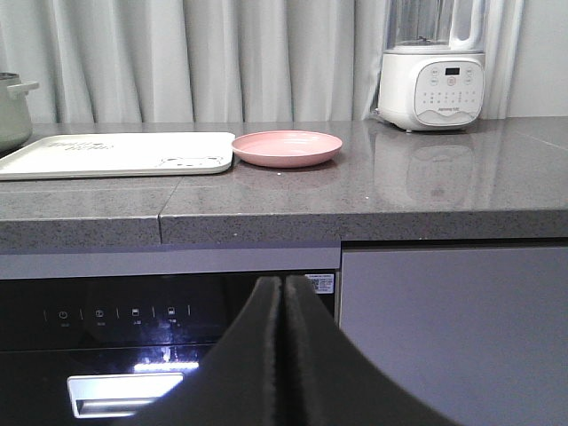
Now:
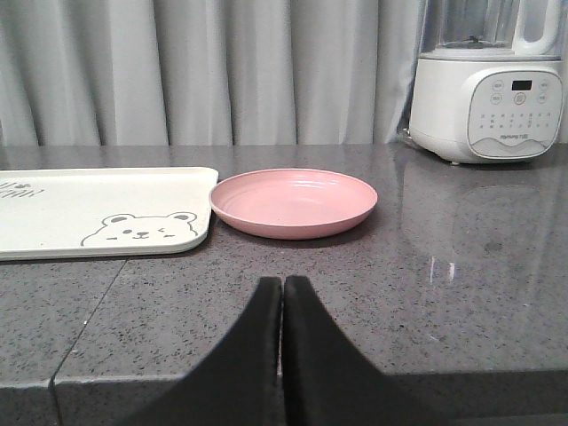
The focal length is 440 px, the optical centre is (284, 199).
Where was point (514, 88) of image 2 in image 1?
[447, 73]
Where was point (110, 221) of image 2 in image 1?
[166, 160]
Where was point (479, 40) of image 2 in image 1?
[427, 39]
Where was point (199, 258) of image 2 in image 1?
[227, 176]
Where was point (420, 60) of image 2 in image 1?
[384, 55]
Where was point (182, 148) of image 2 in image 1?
[204, 124]
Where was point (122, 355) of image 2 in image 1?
[192, 208]
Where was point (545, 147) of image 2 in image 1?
[472, 117]
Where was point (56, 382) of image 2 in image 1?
[161, 216]
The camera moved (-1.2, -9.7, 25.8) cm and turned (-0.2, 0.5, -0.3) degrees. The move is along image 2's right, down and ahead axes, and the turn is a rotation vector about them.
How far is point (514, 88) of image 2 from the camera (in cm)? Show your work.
Same point in image 1: (447, 73)
Lens distortion: small
Without the rotation = (447, 73) rotated by (0.2, -0.5, 0.3) degrees = (443, 73)
Parallax in x = 443 − 514 = -71 px
Pixels from centre = 443 − 284 = 159 px
Depth = (focal length × move right − pixels from centre × move ahead) ÷ parallax = (440 × (-1.2) − 159 × 25.8) ÷ (-71) = (-528 − 4102.2) ÷ (-71) = -4630.2 ÷ (-71) = 65.2 cm
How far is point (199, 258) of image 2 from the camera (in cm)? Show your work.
Same point in image 1: (227, 176)
Lens distortion: small
Without the rotation = (227, 176) rotated by (0.2, -0.5, 0.3) degrees = (223, 174)
Parallax in y = 174 − 258 = -84 px
Pixels from centre = 174 − 199 = -25 px
Depth = (focal length × move down − pixels from centre × move ahead) ÷ parallax = (440 × (-9.7) − (-25) × 25.8) ÷ (-84) = (-4268 − (-645)) ÷ (-84) = -3623 ÷ (-84) = 43.1 cm
